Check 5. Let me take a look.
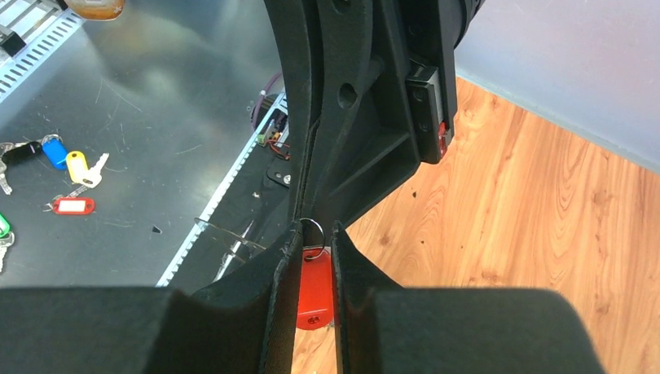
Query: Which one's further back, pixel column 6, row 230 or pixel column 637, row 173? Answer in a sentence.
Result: In terms of distance to the camera, between pixel column 6, row 230 and pixel column 637, row 173 the larger belongs to pixel column 637, row 173.
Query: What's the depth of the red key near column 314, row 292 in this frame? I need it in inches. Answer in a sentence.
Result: The depth of the red key near column 314, row 292 is 6.2 inches.
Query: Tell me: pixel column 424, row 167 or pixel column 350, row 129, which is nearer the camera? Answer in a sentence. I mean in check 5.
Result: Between pixel column 424, row 167 and pixel column 350, row 129, the one closer to the camera is pixel column 350, row 129.
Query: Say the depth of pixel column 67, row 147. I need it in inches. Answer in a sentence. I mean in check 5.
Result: The picture puts pixel column 67, row 147 at a depth of 19.3 inches.
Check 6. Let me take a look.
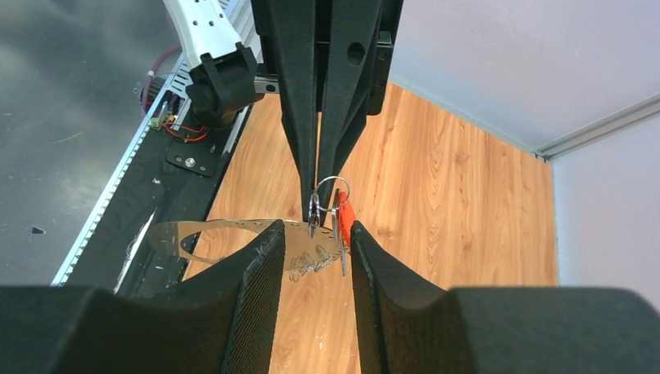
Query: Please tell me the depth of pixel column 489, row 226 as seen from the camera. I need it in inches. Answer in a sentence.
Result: Along the camera's viewing axis, pixel column 489, row 226 is 27.9 inches out.
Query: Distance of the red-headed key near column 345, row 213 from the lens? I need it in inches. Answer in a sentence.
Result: The red-headed key near column 345, row 213 is at a depth of 6.4 inches.
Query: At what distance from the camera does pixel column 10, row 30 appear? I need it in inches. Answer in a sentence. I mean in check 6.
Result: The distance from the camera to pixel column 10, row 30 comes out to 18.4 inches.
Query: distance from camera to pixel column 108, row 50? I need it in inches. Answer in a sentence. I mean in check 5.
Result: The distance between the lens and pixel column 108, row 50 is 21.7 inches.
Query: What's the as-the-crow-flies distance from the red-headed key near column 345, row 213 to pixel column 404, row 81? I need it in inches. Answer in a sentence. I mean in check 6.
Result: A string stretched from the red-headed key near column 345, row 213 to pixel column 404, row 81 would measure 28.1 inches.
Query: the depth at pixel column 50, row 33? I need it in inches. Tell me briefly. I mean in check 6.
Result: The camera depth at pixel column 50, row 33 is 19.2 inches.
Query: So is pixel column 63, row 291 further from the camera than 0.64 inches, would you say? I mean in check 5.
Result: Yes
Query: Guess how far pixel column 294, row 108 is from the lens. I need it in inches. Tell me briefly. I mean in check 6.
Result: Pixel column 294, row 108 sits 6.2 inches from the camera.
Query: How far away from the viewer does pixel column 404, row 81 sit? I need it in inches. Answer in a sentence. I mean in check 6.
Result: The z-distance from the camera to pixel column 404, row 81 is 31.8 inches.
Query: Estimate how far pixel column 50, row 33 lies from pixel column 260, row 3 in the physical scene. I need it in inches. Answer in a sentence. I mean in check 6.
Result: In the real scene, pixel column 260, row 3 and pixel column 50, row 33 are separated by 20.0 inches, point to point.
